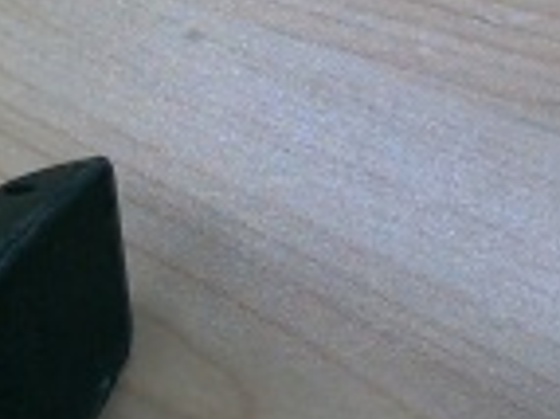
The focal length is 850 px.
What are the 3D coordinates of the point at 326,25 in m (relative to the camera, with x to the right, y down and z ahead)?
(0.007, -0.026, 0.119)

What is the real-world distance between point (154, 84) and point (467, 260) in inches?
1.92

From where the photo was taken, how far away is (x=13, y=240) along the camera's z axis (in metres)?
0.074

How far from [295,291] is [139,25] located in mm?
46

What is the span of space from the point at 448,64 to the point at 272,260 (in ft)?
0.118

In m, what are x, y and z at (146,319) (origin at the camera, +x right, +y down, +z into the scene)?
(-0.015, 0.013, 0.105)

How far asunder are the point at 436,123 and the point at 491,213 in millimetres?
15

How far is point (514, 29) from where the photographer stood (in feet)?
0.375

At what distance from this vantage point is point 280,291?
0.342 feet

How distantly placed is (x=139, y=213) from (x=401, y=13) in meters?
0.045

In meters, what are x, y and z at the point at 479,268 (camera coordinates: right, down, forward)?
(0.024, 0.007, 0.101)

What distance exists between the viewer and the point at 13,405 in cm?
7.3

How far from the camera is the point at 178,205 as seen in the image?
111mm

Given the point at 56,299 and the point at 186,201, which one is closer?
the point at 56,299

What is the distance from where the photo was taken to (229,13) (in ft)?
0.401

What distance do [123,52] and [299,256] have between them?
1.57 inches

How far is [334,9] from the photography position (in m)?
0.120

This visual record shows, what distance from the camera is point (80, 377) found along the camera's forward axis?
0.084 metres

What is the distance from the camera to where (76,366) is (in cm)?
8.3
